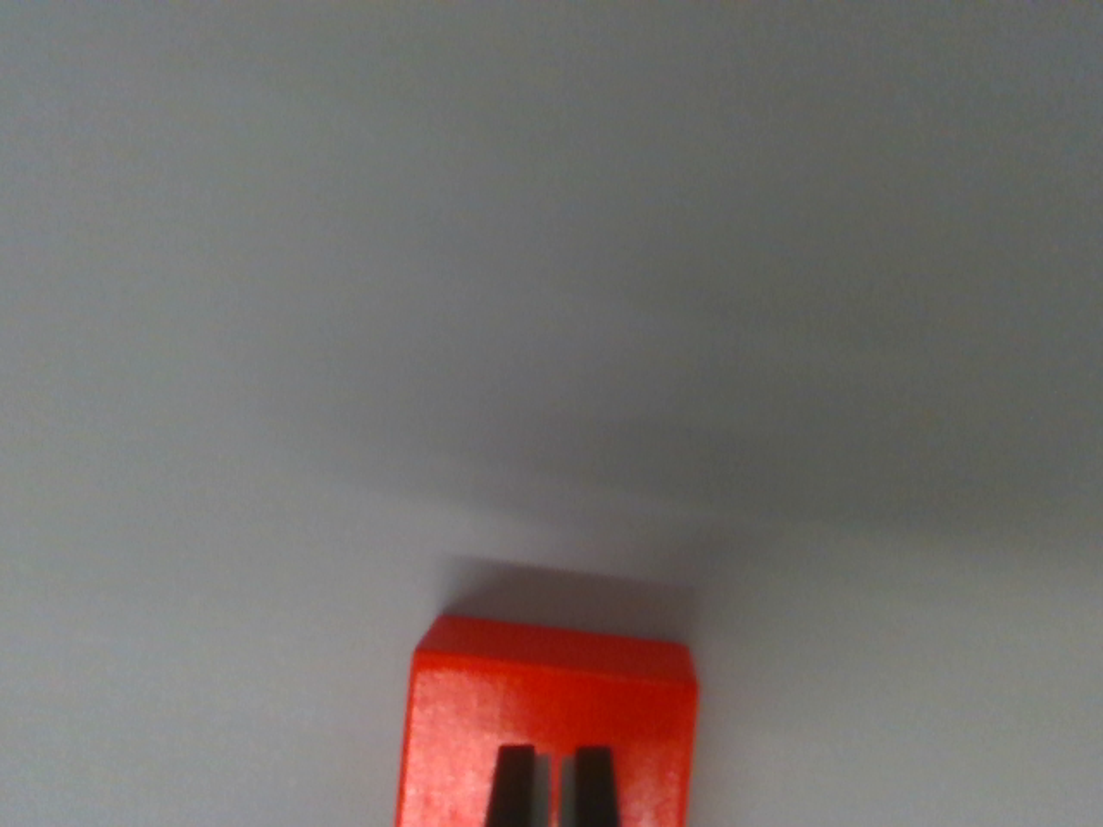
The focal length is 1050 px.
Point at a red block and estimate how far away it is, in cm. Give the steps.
Position in the image: (492, 684)
Edges: (408, 719), (691, 745)
Apparent span = √((691 - 408)² + (745 - 719)²) = 284 px
Physical span ≈ 4.3 cm
Distance = focal length · physical span / apparent span = 1050 · 4.3 / 284 = 15.9 cm
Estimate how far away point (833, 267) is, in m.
0.173
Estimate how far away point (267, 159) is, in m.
0.177
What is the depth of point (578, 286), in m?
0.176
